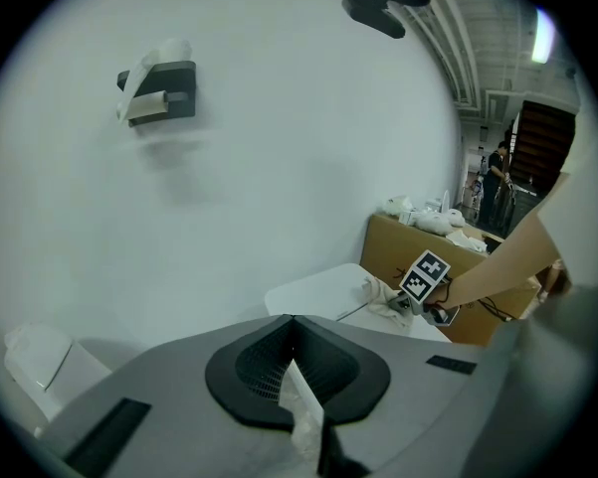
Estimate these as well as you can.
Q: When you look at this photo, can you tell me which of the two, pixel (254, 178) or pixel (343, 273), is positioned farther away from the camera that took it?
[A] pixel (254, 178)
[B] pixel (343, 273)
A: [B]
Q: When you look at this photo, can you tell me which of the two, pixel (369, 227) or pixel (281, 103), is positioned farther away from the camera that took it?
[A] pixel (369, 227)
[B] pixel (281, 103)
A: [A]
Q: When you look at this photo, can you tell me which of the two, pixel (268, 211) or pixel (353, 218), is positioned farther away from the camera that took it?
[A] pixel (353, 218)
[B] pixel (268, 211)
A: [A]
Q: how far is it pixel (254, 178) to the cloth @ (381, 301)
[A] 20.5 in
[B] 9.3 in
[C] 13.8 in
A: [A]
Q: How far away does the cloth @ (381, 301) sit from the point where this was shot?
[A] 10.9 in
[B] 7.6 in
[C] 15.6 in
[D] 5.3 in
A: [C]
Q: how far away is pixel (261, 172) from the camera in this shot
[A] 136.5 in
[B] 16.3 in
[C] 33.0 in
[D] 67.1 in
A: [B]
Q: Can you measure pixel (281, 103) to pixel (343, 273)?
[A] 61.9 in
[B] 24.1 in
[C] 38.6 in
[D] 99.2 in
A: [B]
